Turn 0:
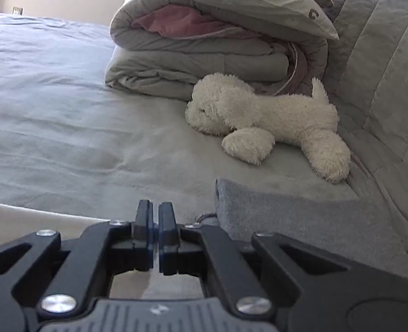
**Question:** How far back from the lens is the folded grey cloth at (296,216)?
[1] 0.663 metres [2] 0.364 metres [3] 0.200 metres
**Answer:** [2]

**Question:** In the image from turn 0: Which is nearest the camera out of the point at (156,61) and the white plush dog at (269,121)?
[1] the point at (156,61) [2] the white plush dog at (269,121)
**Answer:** [2]

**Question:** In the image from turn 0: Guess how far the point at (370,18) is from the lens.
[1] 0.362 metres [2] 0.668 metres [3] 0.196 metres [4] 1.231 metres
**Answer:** [2]

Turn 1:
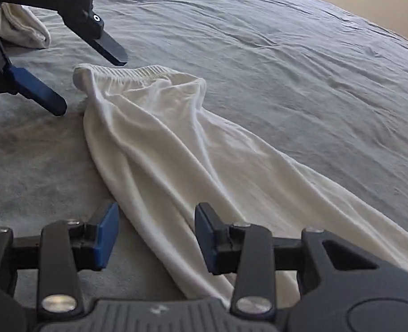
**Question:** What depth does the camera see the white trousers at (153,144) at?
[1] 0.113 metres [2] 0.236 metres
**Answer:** [2]

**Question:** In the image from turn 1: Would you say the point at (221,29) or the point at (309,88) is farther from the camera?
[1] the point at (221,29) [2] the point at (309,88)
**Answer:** [1]

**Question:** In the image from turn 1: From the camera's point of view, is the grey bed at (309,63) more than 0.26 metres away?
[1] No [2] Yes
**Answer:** [2]

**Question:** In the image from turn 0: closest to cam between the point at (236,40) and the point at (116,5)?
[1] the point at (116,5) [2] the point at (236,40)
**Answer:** [2]

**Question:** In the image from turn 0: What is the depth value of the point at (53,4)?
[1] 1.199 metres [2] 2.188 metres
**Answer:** [2]

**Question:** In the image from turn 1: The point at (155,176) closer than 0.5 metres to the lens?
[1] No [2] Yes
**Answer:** [2]

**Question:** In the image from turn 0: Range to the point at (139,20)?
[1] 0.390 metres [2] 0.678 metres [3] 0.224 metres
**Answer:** [2]

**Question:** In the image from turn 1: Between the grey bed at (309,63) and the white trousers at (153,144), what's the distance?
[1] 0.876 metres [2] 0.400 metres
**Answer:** [2]

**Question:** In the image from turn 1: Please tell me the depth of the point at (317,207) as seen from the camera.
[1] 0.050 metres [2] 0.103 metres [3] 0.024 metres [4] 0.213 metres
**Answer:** [4]

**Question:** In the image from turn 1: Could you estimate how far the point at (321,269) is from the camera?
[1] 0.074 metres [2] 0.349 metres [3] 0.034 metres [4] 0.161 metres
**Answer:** [1]

